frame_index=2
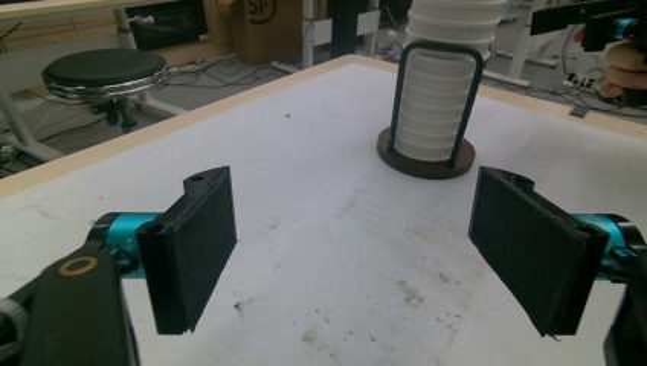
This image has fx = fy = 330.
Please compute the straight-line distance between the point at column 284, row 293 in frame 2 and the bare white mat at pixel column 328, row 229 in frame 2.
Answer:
70 millimetres
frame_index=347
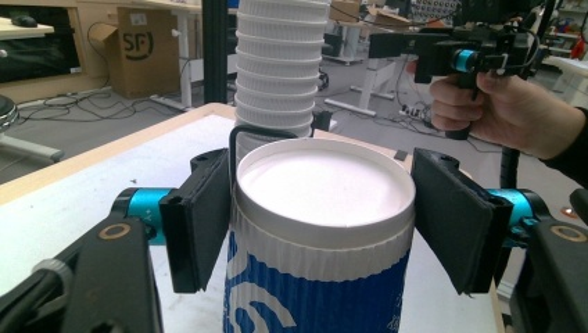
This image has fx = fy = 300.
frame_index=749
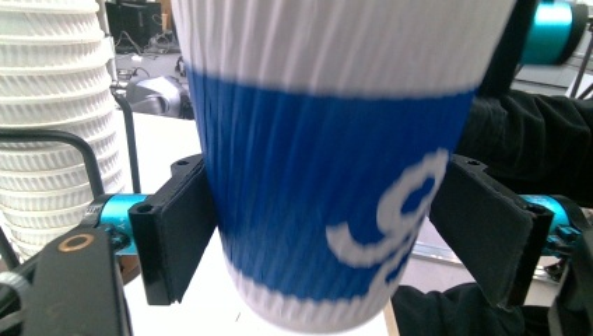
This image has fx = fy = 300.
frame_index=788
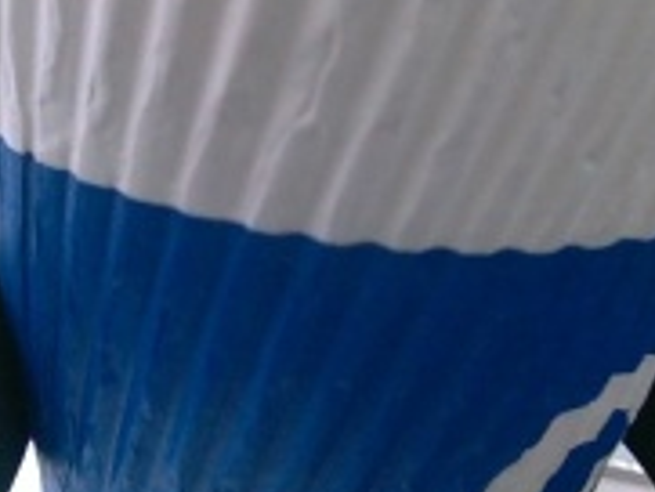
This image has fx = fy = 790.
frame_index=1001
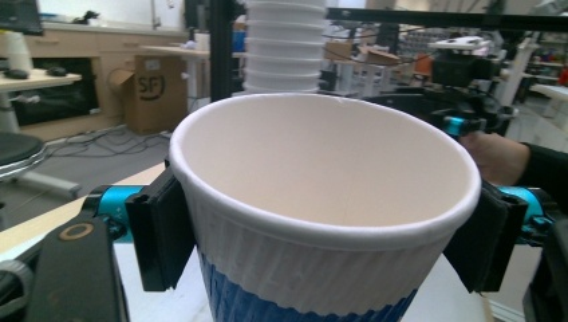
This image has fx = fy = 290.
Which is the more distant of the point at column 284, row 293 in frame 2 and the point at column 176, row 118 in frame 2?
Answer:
The point at column 176, row 118 in frame 2
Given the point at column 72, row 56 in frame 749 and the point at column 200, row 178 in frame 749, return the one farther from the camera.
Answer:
The point at column 72, row 56 in frame 749
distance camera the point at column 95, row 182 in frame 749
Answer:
186 millimetres
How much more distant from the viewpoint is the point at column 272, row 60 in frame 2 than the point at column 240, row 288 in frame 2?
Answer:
2419 millimetres
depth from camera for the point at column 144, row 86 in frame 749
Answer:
1828 millimetres
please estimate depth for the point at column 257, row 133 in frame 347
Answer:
271 millimetres
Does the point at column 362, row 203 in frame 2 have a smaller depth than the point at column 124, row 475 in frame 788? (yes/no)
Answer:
No
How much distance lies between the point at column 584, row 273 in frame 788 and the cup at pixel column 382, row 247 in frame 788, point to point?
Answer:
15 millimetres
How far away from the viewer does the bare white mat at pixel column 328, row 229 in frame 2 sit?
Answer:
278 millimetres
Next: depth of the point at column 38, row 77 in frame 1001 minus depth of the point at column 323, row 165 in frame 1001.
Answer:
1174 millimetres
